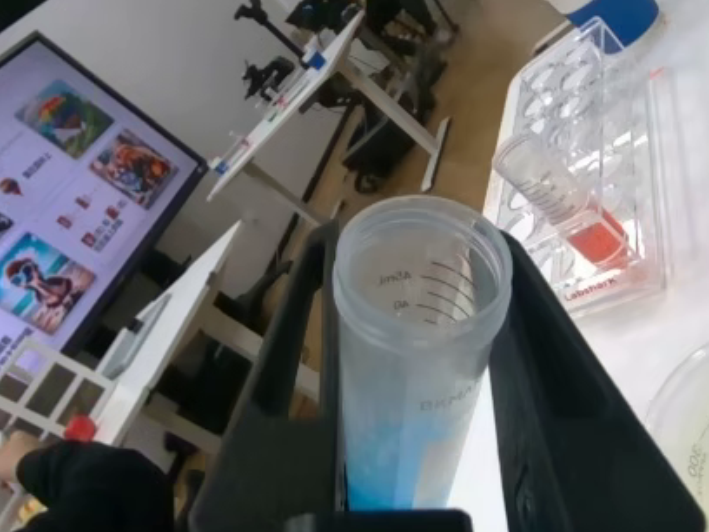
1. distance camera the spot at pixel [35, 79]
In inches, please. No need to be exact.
113 inches.
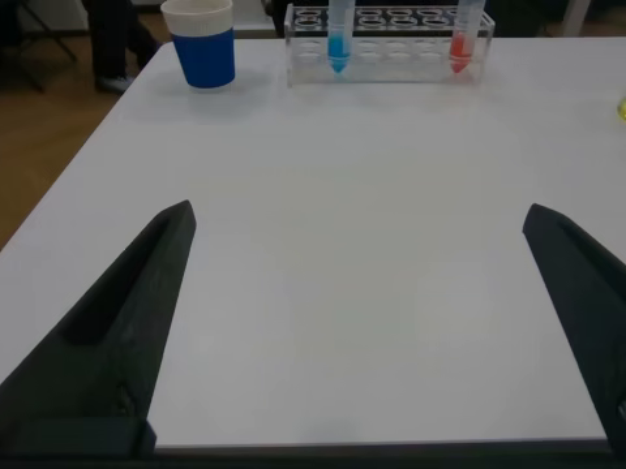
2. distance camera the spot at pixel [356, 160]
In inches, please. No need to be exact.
16 inches.
